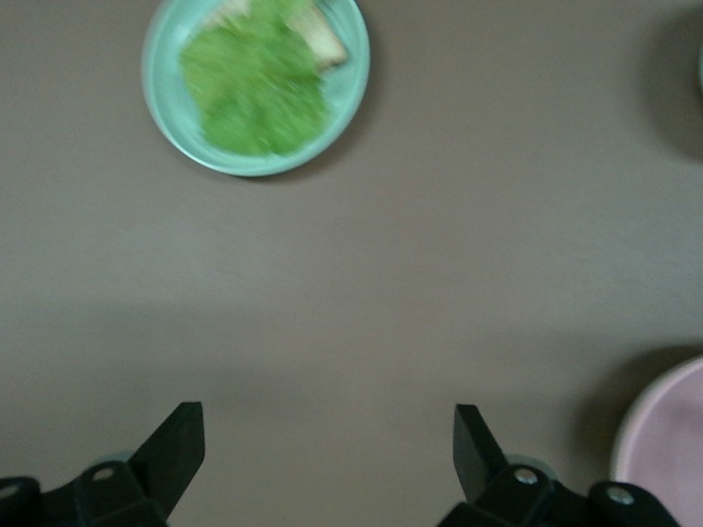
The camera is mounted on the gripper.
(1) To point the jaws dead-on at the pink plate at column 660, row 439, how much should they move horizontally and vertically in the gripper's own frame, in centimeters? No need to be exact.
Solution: right: 24 centimeters, then down: 8 centimeters
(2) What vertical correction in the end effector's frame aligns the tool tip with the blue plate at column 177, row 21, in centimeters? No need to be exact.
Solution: up: 27 centimeters
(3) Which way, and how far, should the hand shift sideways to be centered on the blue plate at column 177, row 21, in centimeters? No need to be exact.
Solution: left: 15 centimeters
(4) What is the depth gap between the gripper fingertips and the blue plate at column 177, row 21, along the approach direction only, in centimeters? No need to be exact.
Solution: ~24 centimeters
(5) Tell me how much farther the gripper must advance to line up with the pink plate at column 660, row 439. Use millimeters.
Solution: ~152 millimeters
